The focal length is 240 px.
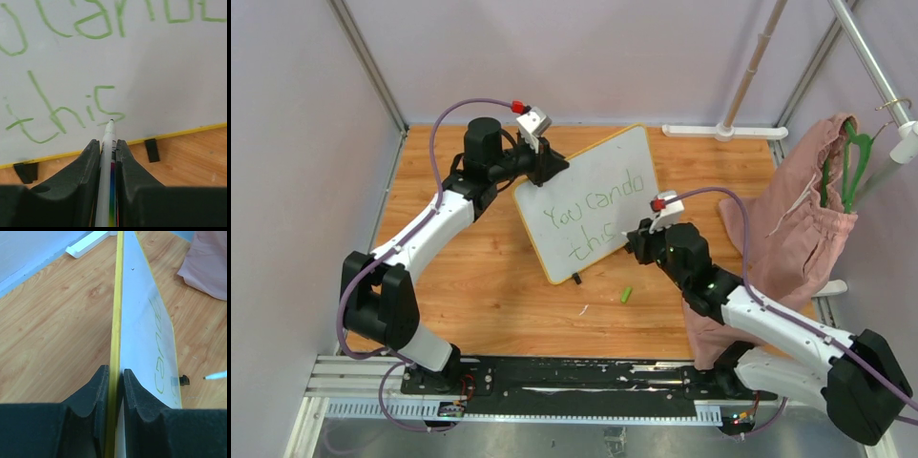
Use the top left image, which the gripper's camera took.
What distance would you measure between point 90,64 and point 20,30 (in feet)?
0.216

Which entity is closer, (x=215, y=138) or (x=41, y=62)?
(x=41, y=62)

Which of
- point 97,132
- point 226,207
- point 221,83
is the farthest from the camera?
point 97,132

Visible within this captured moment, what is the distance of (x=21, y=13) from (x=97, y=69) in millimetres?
79

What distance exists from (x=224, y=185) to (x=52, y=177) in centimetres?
23.4

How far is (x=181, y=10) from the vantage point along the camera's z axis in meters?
0.196

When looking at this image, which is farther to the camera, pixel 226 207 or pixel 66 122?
pixel 66 122

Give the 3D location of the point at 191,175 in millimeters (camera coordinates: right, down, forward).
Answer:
(91, 72, 271)

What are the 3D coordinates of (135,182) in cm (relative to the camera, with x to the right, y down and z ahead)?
(0.8, 2.4, 8.2)

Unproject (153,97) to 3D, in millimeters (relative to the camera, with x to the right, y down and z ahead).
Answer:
(41, -17, 240)

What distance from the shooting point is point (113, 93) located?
23.7cm

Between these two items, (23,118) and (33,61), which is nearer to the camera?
(33,61)

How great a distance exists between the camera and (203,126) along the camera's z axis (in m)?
0.262

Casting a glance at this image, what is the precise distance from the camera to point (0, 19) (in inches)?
7.81

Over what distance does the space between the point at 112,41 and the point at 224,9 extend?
3.91 inches

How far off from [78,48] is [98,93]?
4.8 centimetres

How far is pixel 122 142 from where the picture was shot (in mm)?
140

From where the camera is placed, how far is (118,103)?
0.243 m

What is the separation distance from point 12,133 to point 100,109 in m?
0.100

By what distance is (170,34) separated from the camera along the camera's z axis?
20.7cm

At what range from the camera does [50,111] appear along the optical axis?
0.246 meters

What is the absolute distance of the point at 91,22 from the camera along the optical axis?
0.200 m

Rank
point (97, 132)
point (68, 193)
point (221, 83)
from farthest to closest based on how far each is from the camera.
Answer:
point (97, 132), point (221, 83), point (68, 193)
